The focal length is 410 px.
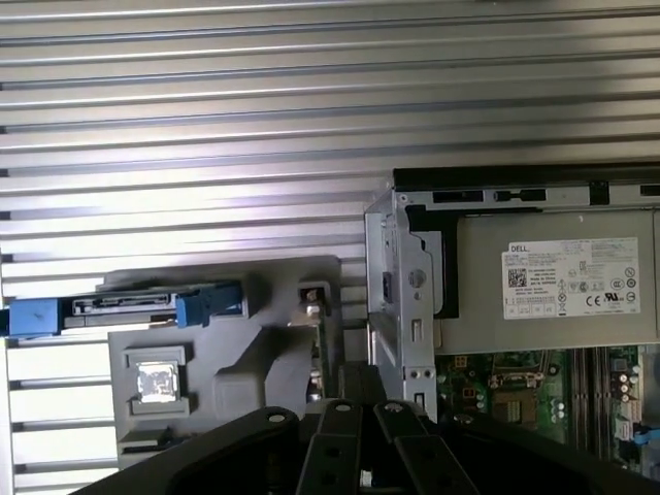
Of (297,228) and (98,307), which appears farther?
(297,228)

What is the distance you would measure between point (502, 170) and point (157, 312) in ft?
0.663

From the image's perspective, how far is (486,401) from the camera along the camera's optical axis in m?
0.368

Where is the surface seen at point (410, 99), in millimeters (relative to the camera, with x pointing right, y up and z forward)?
(74, 142, 376)

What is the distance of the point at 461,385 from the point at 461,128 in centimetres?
23.5

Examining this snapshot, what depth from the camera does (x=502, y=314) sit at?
22.5 cm

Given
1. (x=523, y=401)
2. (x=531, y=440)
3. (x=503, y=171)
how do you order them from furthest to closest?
1. (x=523, y=401)
2. (x=503, y=171)
3. (x=531, y=440)

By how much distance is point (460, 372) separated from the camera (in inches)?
14.46

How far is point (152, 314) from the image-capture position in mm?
225

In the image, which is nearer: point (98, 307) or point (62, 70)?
point (98, 307)

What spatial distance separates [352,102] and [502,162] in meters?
0.150

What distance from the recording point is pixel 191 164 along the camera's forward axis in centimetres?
37.6

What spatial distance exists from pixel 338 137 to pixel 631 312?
261mm

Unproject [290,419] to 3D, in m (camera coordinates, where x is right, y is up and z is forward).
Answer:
(-0.010, -0.043, 0.105)

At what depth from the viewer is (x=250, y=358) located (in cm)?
27.2

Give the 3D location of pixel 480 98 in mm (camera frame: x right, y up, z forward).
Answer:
(139, 143, 376)

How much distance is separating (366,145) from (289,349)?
20.0 cm

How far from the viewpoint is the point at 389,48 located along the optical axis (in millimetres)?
374

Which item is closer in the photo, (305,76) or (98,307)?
(98,307)

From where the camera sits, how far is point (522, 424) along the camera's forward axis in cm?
37.0

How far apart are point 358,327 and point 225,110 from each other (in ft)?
0.772

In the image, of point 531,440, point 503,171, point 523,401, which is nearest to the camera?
point 531,440

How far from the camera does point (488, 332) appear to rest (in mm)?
225
